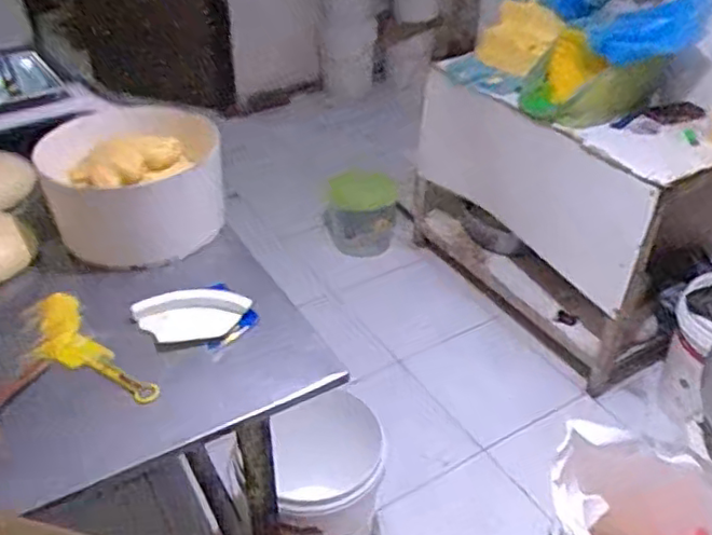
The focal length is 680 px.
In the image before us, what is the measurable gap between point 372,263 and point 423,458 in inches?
43.78

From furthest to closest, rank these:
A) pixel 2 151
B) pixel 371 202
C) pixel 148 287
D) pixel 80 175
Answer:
pixel 371 202, pixel 2 151, pixel 80 175, pixel 148 287

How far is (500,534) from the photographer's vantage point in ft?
5.92

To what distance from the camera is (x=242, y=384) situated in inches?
36.73

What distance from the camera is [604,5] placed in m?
2.01

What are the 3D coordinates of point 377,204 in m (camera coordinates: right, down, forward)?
(0.091, -0.274, 2.950)

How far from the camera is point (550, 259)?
2469 millimetres

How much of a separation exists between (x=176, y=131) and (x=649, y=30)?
1259mm

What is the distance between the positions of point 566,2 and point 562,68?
0.892 ft

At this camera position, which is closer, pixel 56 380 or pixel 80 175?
pixel 56 380

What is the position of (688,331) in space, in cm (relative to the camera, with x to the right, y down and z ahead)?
(91.9, 17.7, 187.9)

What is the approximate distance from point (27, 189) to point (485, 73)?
60.08 inches

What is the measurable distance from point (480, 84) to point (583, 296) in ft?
2.66

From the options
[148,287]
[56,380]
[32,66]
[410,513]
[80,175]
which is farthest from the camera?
[32,66]

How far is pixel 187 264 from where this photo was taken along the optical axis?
1196 millimetres

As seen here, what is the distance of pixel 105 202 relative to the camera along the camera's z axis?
1.28 meters

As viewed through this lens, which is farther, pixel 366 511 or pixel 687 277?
pixel 687 277

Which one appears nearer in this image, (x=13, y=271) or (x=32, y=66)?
(x=13, y=271)

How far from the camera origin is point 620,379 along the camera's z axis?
80.56 inches

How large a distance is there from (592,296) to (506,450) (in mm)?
646

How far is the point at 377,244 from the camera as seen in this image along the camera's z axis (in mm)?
2907

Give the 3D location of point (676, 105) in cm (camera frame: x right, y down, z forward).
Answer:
(86.3, -43.6, 183.0)

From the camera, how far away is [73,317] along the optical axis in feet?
3.55
